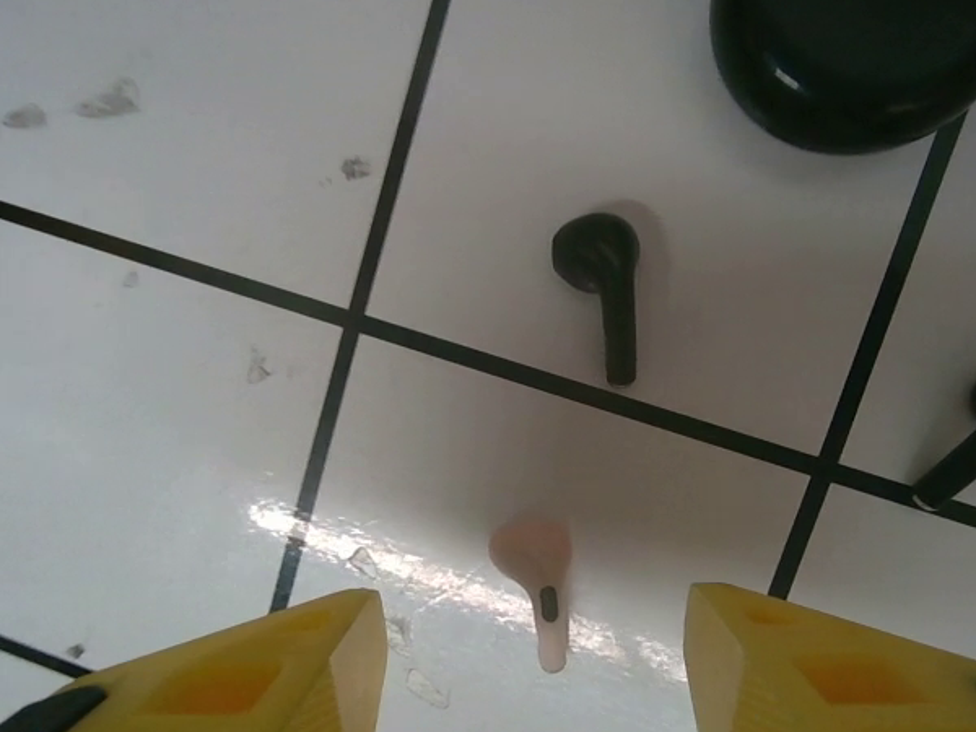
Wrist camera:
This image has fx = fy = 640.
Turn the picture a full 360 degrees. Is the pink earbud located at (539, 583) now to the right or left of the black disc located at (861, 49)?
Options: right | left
left
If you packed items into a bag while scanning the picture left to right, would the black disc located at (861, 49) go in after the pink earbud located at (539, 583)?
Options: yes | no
yes
